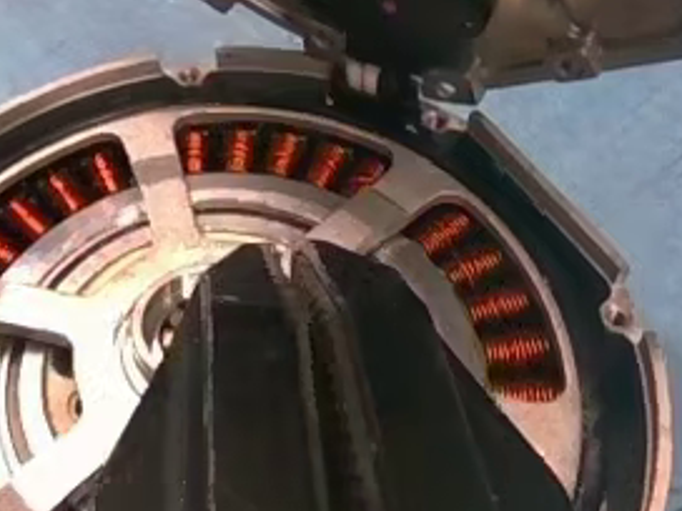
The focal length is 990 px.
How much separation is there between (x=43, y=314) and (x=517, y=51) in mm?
64

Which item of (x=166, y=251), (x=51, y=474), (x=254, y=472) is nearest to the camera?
(x=254, y=472)

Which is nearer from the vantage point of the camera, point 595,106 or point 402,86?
point 402,86

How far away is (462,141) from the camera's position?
13.1 cm

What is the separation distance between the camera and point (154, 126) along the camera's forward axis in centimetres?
13.1

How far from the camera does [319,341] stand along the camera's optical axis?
8.1 cm

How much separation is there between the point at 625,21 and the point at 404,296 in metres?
0.043

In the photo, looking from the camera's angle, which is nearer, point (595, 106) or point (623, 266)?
point (623, 266)

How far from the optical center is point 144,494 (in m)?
0.066

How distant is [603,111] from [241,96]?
0.238 feet

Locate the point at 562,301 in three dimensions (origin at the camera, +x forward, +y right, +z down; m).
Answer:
(0.120, 0.025, 0.005)

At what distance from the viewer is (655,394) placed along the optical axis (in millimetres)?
109

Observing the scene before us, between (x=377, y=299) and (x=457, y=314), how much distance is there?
0.038m

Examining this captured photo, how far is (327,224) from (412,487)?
0.064 m

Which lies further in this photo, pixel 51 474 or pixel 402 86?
pixel 402 86

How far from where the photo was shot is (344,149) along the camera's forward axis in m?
0.133

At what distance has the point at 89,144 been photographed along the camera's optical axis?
0.129 meters

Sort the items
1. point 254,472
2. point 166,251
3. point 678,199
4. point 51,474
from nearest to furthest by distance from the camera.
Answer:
point 254,472 → point 51,474 → point 166,251 → point 678,199

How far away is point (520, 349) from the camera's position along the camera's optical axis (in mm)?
119

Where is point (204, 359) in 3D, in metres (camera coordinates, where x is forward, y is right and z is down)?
(0.076, -0.011, 0.008)

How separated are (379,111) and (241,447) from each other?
75mm

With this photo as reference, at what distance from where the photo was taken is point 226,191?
0.428ft

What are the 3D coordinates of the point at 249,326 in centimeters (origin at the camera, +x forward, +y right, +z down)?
(8.0, -0.7, 0.6)
